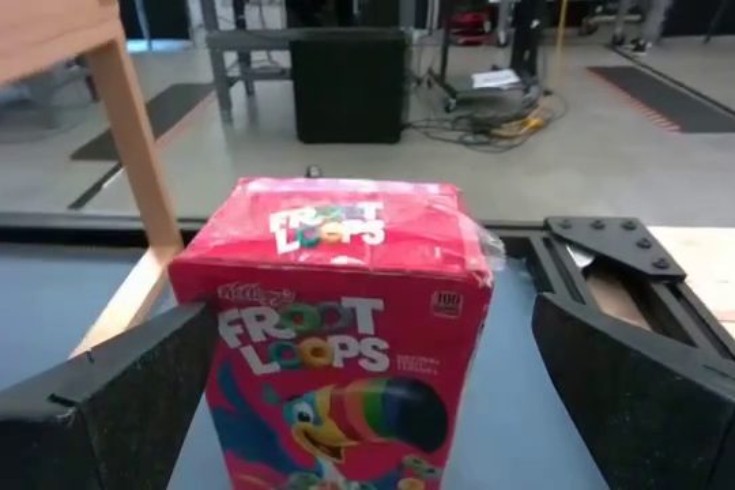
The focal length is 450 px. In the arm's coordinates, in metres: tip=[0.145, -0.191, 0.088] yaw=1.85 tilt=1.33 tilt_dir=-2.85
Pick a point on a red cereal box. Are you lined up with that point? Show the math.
Red cereal box: at (345, 327)
Going straight down, the gripper lands at: (386, 316)
Gap right in the image ~ -0.011 m
Gap up in the image ~ -0.004 m
Image right, in the arm's axes = (cos(yaw), sin(yaw)) = (cos(1.85), sin(1.85)) = (-0.276, 0.961)
Image up, in the arm's axes = (-sin(yaw), cos(yaw)) = (-0.961, -0.276)
Move = gap right * image right + gap up * image up = -0.011 * (-0.276, 0.961) + (-0.004) * (-0.961, -0.276) = (0.007, -0.009) m
Goal = tip + move = (0.145, -0.191) + (0.007, -0.009) = (0.152, -0.200) m
Distance to move = sqrt(0.007**2 + (-0.009)**2) = 0.011 m
Lined up (within 0.02 m)? 0.011 < 0.02, so yes
